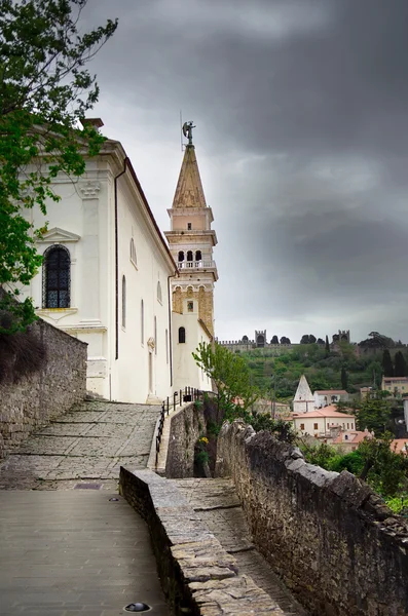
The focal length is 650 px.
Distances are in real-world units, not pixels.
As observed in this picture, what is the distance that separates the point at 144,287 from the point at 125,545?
82.7ft

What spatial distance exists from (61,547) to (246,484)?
398cm

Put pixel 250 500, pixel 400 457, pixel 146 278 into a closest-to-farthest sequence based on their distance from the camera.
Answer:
pixel 250 500 < pixel 146 278 < pixel 400 457

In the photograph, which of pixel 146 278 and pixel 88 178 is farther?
pixel 146 278

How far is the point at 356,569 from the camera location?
205 inches

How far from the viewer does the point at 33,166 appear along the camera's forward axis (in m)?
23.7

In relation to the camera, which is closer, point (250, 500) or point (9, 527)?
point (9, 527)

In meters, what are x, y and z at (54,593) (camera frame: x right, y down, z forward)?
(-1.12, 2.14, 4.86)

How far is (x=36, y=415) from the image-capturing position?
15.8 m

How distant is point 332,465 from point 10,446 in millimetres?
40915

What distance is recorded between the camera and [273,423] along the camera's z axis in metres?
45.6

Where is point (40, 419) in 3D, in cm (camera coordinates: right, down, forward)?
(-407, 277, 1616)

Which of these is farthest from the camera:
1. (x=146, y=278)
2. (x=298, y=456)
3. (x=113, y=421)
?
(x=146, y=278)

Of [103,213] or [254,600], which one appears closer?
[254,600]

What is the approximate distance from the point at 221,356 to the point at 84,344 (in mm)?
16874

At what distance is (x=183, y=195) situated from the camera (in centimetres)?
6444

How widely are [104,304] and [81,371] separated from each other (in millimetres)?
3182

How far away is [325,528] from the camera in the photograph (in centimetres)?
591

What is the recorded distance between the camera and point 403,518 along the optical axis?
483 cm

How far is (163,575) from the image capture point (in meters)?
4.94

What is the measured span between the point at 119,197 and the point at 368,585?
2174 centimetres

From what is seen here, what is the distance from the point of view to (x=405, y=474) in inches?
1578

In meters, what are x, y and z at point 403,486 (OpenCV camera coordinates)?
(11.94, 10.68, 38.91)
